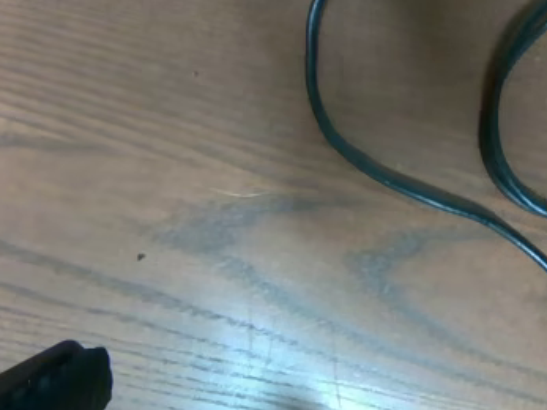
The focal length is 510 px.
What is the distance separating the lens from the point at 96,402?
102 millimetres

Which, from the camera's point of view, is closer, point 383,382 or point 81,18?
point 383,382

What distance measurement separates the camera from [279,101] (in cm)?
28.5

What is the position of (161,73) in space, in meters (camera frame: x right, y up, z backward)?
(-0.061, 0.073, -0.293)

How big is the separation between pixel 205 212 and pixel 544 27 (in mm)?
216

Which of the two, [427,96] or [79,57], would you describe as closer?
[427,96]

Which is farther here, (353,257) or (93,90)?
(93,90)

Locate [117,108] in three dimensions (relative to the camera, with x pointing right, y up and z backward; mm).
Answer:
(-84, 54, -295)

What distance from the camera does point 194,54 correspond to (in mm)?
292

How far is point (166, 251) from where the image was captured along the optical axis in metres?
0.29

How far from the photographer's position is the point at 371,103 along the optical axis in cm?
27.9

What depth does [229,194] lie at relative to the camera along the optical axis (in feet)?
0.94

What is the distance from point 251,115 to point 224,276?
0.09 m

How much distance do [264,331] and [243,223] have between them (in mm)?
59

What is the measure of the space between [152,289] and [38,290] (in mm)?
61

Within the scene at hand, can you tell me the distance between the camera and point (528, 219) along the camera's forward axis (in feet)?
0.87

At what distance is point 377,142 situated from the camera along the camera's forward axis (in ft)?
0.91

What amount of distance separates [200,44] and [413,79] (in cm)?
12.0

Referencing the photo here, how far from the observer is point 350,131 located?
280mm

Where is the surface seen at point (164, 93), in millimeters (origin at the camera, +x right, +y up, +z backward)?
(-59, 62, -292)

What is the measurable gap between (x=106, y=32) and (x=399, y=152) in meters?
0.18
